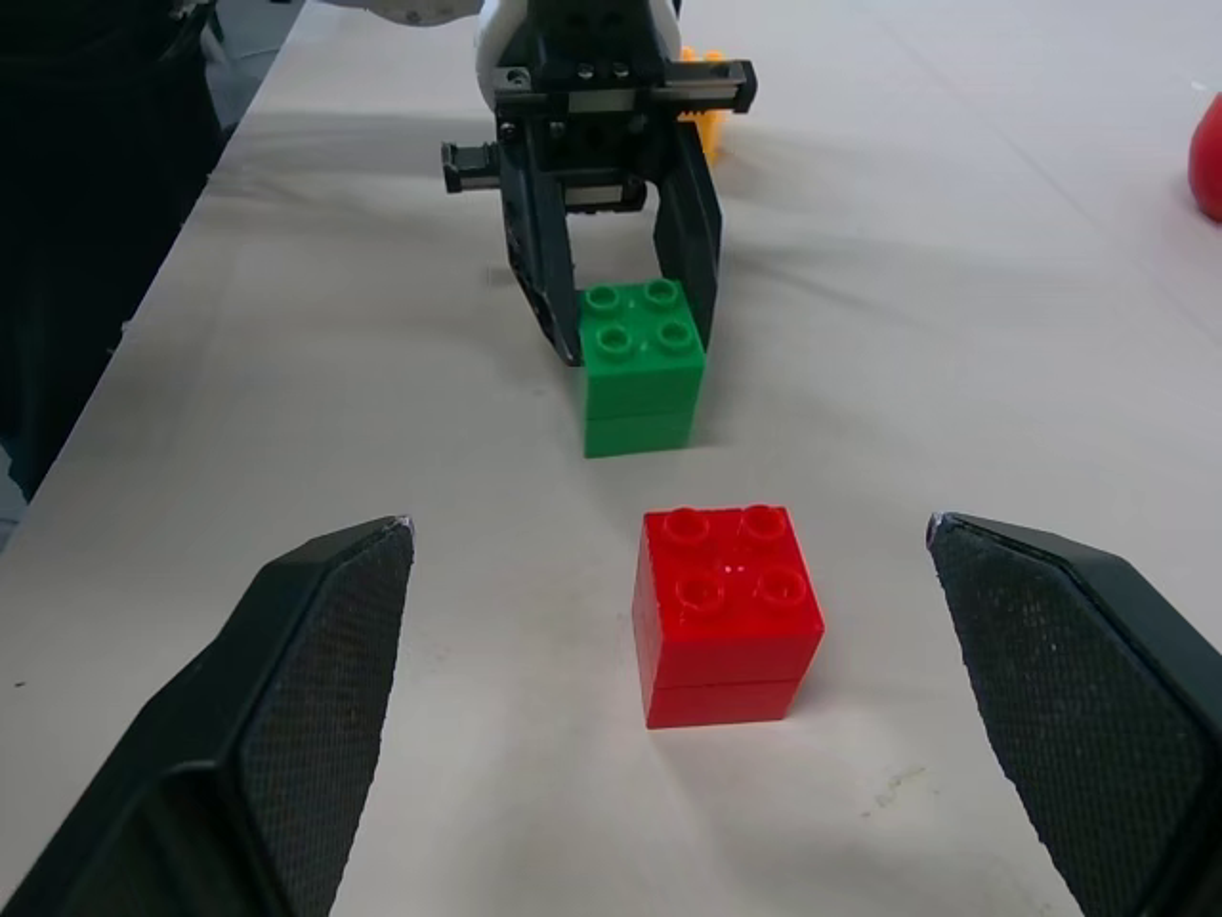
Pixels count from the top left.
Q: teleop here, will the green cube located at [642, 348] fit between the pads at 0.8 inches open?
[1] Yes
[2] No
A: [2]
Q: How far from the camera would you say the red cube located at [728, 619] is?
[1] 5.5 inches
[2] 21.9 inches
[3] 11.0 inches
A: [1]
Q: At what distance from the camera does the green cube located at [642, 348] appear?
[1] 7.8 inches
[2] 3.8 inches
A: [1]
